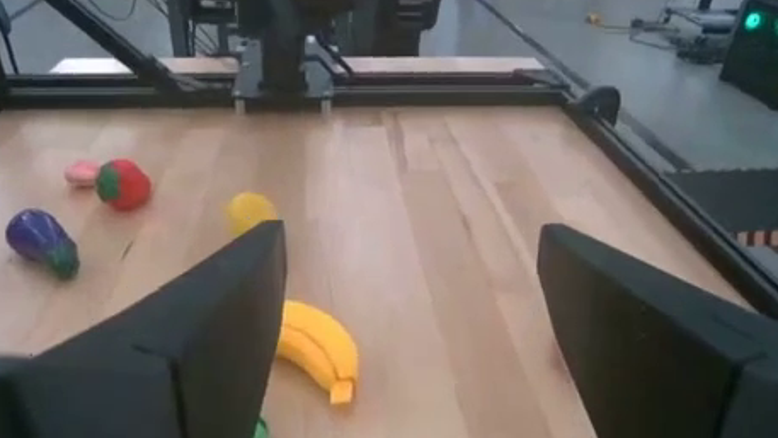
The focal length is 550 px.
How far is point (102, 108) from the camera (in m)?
0.693
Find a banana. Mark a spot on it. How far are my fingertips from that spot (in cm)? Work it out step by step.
Where the fingertips would meet: pixel (410, 262), depth ≈ 10.9 cm
Banana: pixel (315, 345), depth ≈ 33.9 cm
Forward = object depth - fingertip depth = 33.9 - 10.9 = 23.0 cm
Right of the fingertips ≈ -3.5 cm
Down from the fingertips ≈ 9.0 cm
Total distance = √(forward² + right² + down²) = √(23.0² + (-3.5)² + 9.0²) = 24.9 cm
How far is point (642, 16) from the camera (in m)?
4.108
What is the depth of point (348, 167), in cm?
58.4
